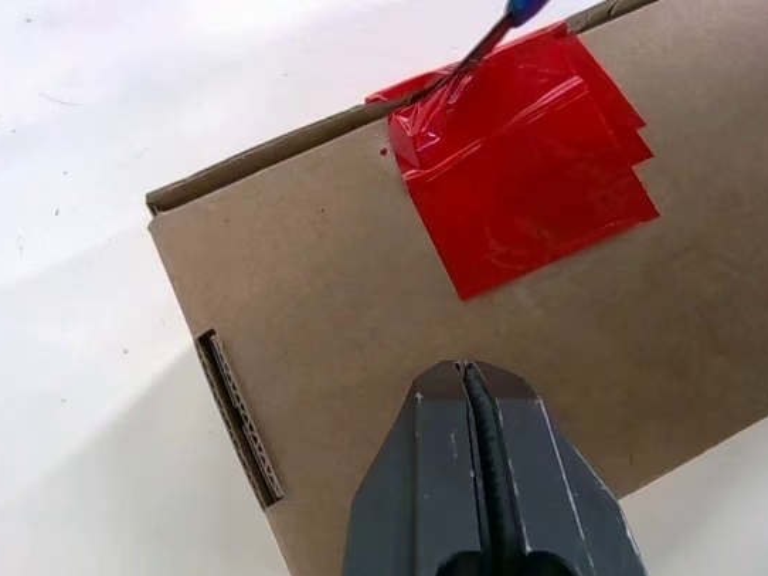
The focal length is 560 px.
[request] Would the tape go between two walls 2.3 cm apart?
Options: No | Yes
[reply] No
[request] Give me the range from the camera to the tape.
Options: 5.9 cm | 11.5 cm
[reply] 11.5 cm
